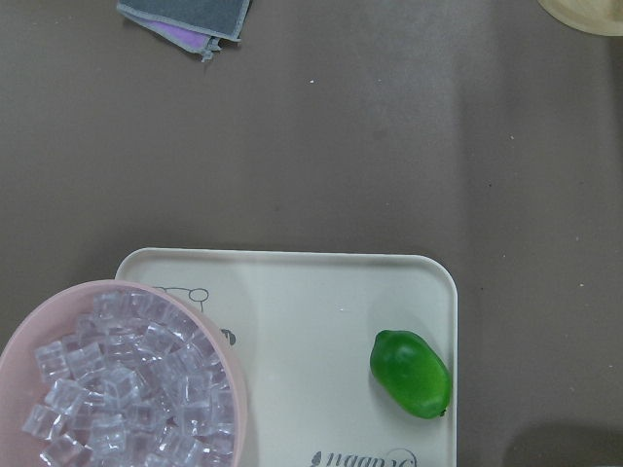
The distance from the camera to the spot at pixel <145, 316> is 347 mm.
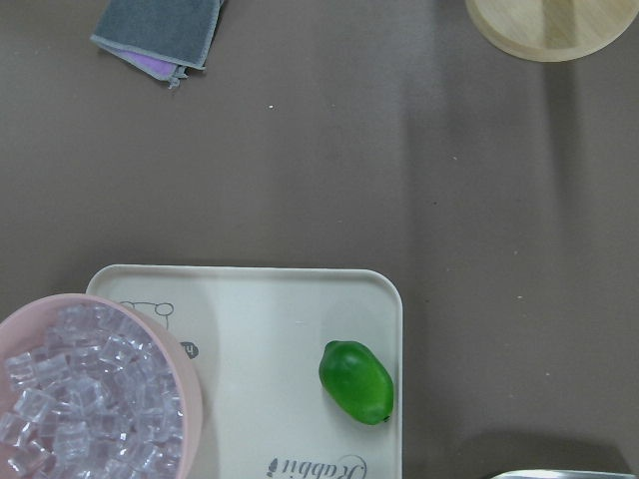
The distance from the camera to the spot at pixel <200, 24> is 473 mm.
